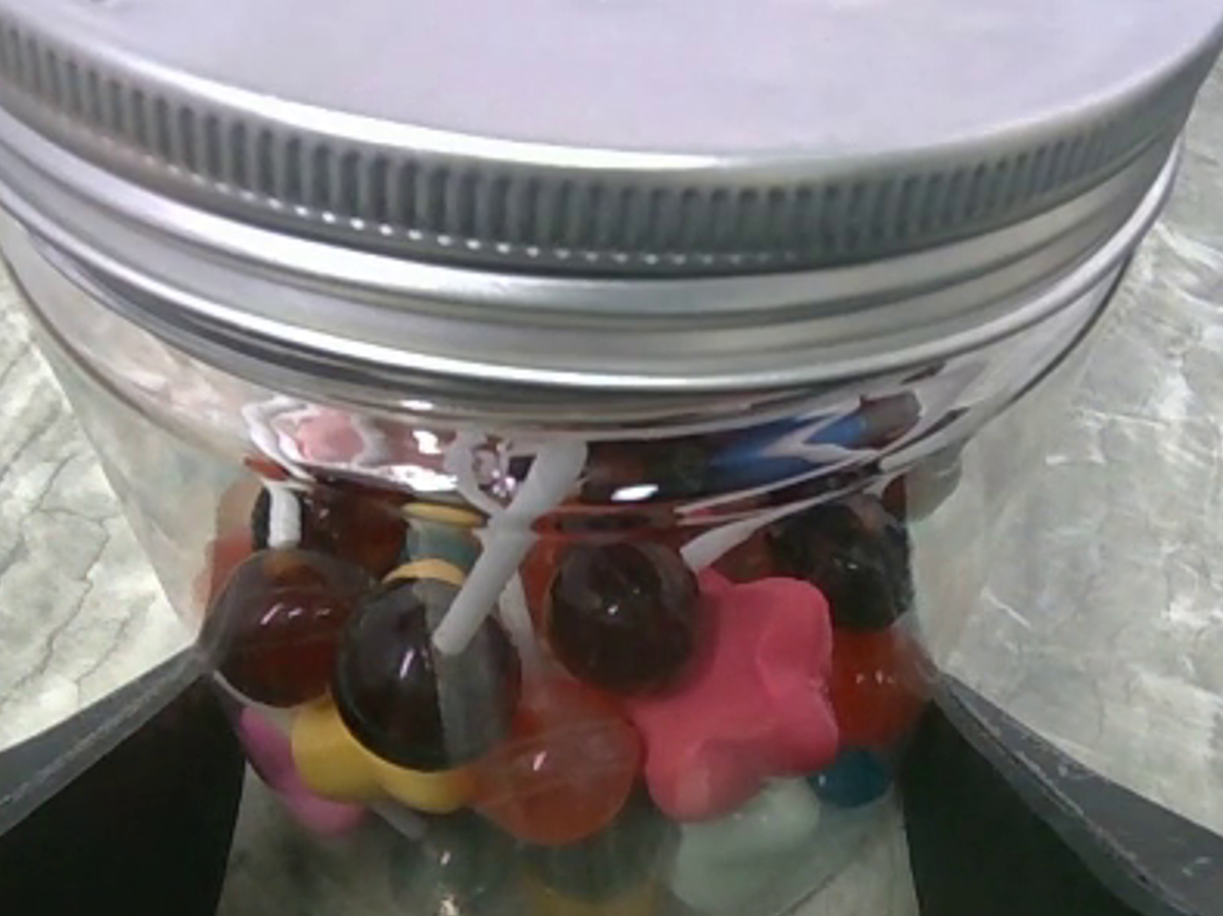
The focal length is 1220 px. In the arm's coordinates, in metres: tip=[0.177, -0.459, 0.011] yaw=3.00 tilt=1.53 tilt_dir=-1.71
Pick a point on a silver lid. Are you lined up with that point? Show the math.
Silver lid: at (495, 41)
Going straight down, the gripper lands at: (583, 692)
Offset right in the picture ≈ -0.005 m
Offset up in the picture ≈ -0.025 m, after correcting for the viewing angle (in raw pixels, the point is above the landing spot)
Picture right, in the arm's axes = (cos(yaw), sin(yaw)) = (cos(3.00), sin(3.00)) = (-0.990, 0.141)
Picture up, in the arm's axes = (-sin(yaw), cos(yaw)) = (-0.141, -0.990)
Move = offset right * picture right + offset up * picture up = -0.005 * (-0.990, 0.141) + (-0.025) * (-0.141, -0.990) = (0.008, 0.024) m
New position = tip + move = (0.177, -0.459) + (0.008, 0.024) = (0.185, -0.435) m
Distance to move = sqrt(0.008^2 + 0.024^2) = 0.025 m
Lined up (within 0.02 m)? 0.025 >= 0.02, so no
